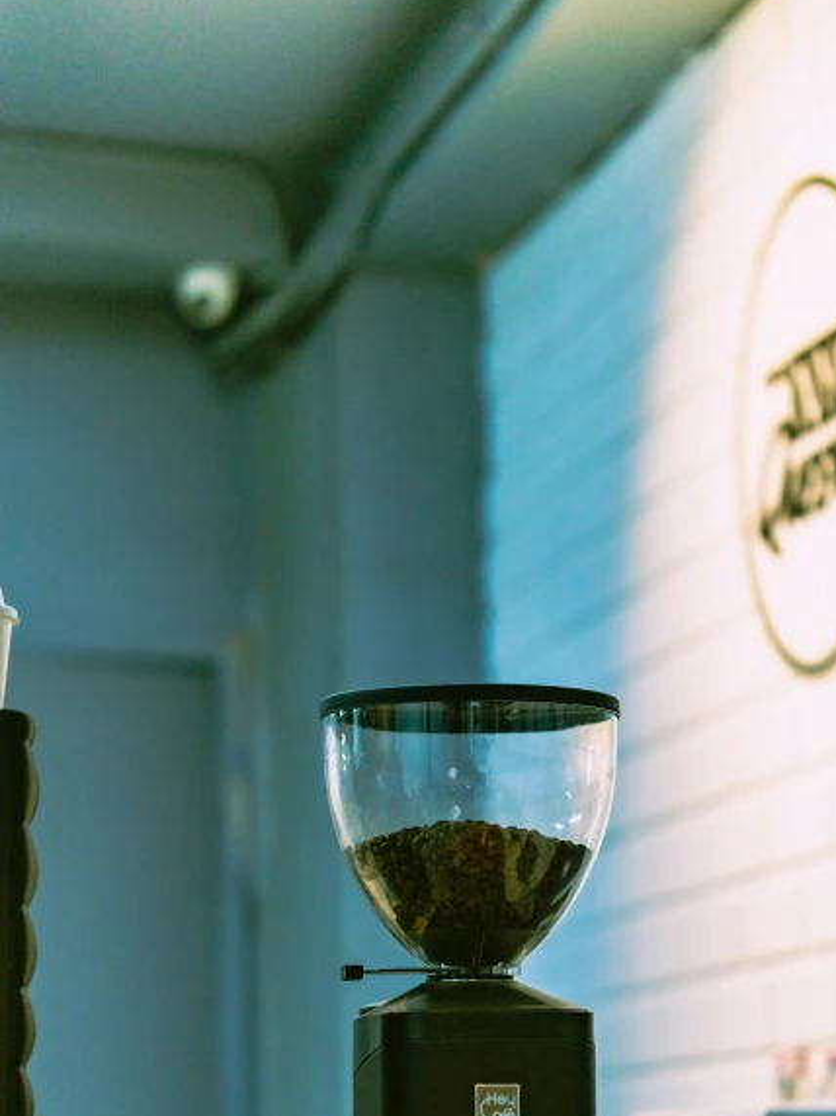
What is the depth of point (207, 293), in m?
6.348
